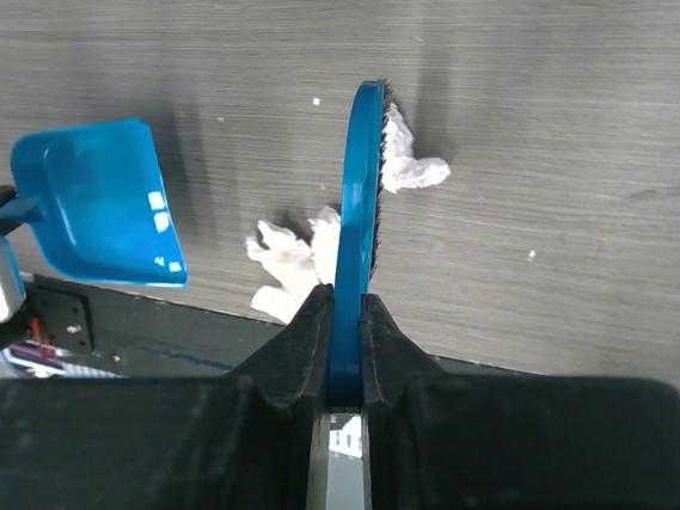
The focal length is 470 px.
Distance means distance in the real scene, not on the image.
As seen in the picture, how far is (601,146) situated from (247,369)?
27.9 cm

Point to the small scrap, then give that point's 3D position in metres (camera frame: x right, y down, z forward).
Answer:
[416,170], at (0.050, -0.056, 0.306)

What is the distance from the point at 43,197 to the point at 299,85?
0.704ft

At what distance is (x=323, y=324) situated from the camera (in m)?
0.113

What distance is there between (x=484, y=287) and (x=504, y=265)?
0.074 ft

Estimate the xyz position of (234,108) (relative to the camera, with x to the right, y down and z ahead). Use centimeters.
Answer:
(-7.9, -11.1, 35.3)

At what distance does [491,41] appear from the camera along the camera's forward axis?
11.04 inches

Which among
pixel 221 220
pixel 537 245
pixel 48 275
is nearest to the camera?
pixel 537 245

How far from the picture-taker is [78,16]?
0.367 meters

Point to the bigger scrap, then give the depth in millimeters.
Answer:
(285,258), 388 millimeters

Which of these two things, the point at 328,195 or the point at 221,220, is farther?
the point at 221,220

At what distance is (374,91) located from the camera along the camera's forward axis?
17.7 centimetres

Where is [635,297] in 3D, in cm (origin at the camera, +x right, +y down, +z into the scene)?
(20.0, 2.9, 30.9)

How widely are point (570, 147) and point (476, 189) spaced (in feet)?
0.210

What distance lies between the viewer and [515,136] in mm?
296

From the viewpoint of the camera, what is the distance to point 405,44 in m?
0.297

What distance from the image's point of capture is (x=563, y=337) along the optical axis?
1.102ft

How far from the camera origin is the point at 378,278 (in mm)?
366
